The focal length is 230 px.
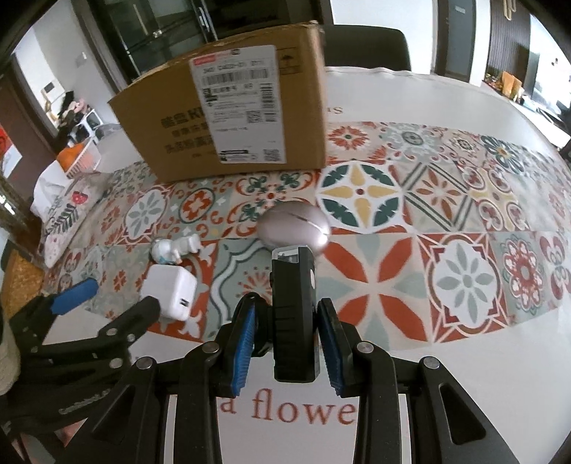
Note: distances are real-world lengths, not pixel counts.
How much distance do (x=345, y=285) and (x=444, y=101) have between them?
0.432 meters

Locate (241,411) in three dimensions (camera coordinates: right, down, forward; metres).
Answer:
(-0.033, 0.133, 0.127)

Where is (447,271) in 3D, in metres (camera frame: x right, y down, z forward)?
(0.139, 0.031, 0.154)

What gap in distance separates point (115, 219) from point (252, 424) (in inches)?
13.28

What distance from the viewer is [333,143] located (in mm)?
265

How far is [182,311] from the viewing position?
0.164m

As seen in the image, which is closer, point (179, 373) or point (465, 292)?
point (179, 373)

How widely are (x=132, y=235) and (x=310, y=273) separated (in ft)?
0.844

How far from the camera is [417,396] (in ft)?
0.170

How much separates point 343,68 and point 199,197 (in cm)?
46.3

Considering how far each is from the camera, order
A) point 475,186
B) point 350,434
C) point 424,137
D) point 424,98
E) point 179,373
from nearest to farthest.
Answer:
point 179,373
point 350,434
point 475,186
point 424,137
point 424,98

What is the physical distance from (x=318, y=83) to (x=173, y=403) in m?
0.291

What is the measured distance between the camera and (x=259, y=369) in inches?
5.68

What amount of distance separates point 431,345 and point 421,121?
0.313 meters

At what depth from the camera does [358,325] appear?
0.489ft

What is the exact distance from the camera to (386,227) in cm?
18.8

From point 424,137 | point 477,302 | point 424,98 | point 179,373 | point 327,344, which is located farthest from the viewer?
point 424,98

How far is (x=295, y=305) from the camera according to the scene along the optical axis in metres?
0.105

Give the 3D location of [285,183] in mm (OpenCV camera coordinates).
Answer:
(0, -52, 240)

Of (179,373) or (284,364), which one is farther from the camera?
(284,364)

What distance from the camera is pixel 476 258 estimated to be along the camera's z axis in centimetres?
15.2

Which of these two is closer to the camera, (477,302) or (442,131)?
(477,302)

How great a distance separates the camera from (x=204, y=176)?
0.277 metres
